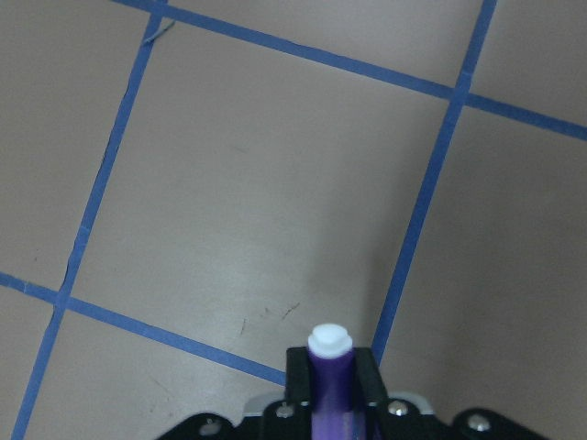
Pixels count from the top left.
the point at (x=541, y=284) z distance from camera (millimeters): 310
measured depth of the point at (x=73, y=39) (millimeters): 341
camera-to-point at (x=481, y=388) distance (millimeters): 310
